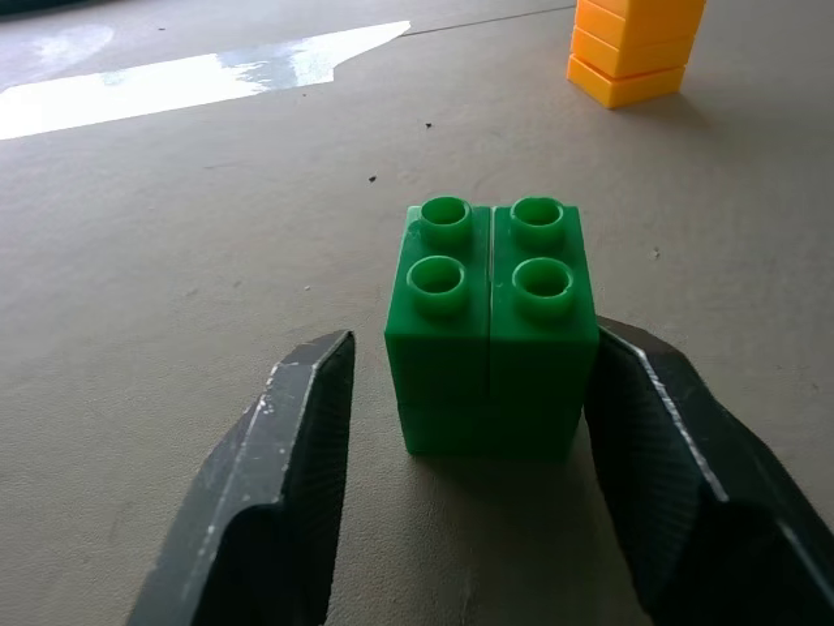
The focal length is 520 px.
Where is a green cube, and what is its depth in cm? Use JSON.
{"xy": [490, 324], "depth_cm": 8.1}
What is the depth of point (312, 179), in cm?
17.6
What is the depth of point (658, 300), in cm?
12.5
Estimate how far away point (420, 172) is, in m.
0.17
